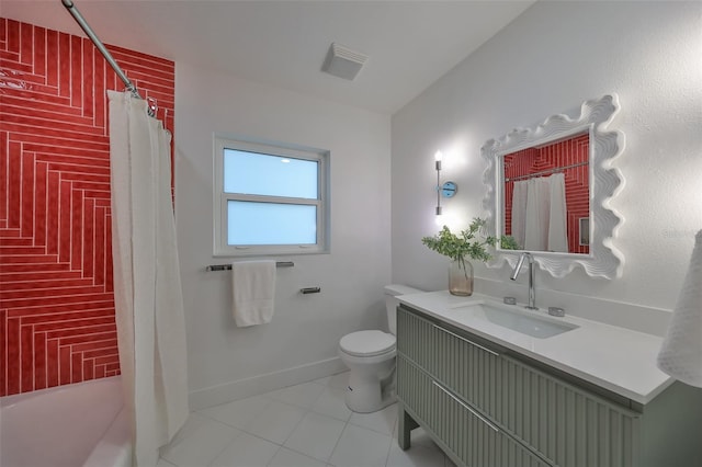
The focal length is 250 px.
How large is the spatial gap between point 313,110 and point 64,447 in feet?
8.16

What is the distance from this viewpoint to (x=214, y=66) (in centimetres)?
176

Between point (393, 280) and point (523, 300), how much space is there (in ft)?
3.87

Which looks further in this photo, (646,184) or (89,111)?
(89,111)

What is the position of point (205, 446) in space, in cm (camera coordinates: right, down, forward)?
(-82, 120, 143)

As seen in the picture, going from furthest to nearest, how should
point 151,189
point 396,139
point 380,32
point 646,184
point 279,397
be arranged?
point 396,139
point 279,397
point 380,32
point 151,189
point 646,184

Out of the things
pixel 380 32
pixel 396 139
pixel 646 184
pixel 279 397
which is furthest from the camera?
pixel 396 139

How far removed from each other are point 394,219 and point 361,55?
1320 mm

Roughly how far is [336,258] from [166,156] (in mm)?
1358

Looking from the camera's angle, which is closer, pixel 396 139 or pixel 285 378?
pixel 285 378

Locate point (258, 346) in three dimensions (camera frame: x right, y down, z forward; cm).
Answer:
(-71, 86, 193)

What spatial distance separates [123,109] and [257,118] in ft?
3.01

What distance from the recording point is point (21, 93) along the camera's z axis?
4.53 feet

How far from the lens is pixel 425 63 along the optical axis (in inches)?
68.0

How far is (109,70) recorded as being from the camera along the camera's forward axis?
1.56 meters

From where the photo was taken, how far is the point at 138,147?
3.79 ft

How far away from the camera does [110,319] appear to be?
1578mm

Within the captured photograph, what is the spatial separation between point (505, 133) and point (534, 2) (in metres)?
0.62

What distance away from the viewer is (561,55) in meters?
1.20

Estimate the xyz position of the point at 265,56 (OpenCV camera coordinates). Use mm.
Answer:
(-554, -1155, 1658)

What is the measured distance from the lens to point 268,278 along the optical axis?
188 centimetres

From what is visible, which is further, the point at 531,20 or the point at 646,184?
the point at 531,20

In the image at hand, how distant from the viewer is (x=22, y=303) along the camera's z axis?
139 centimetres
